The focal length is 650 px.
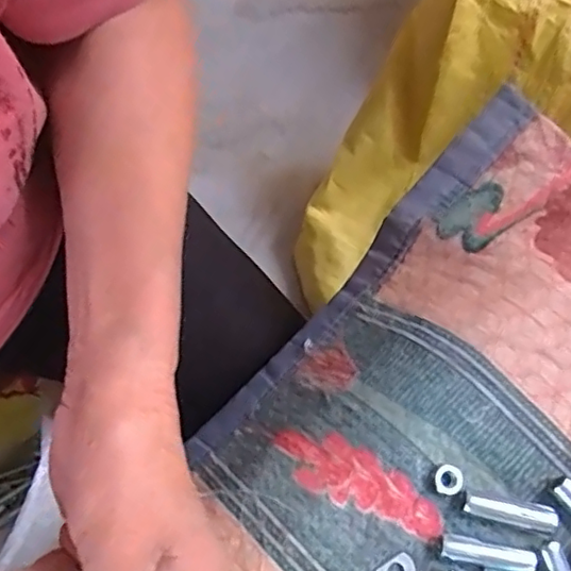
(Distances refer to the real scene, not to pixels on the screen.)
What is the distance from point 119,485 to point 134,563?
28 millimetres

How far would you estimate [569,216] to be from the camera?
1.166 feet

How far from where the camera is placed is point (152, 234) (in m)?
0.285

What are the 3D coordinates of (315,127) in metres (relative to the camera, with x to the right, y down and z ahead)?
(0.040, -0.212, 0.889)

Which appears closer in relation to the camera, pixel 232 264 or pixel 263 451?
pixel 263 451

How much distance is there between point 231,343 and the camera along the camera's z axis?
0.415 m

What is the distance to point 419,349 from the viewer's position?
12.93 inches

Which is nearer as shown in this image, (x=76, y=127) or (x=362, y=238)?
(x=76, y=127)

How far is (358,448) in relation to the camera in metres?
0.307

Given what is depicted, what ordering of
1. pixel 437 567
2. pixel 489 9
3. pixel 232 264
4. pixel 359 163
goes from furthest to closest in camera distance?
1. pixel 359 163
2. pixel 489 9
3. pixel 232 264
4. pixel 437 567

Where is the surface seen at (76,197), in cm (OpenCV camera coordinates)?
(-9.8, -4.1, 30.5)

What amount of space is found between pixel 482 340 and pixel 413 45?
396 millimetres

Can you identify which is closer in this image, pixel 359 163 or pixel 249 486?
pixel 249 486

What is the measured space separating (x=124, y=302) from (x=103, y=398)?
44mm

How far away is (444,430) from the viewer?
0.308m

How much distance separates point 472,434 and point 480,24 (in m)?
0.475

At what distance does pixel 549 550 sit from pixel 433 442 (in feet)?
0.229

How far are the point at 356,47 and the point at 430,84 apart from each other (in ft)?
1.000

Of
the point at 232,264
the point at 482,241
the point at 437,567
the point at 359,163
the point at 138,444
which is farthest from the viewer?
the point at 359,163

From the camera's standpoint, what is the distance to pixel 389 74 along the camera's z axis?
663 millimetres

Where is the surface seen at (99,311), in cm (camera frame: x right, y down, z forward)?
(-7.8, 1.1, 27.0)

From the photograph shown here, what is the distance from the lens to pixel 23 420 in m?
0.692

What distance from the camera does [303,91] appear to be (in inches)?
35.57
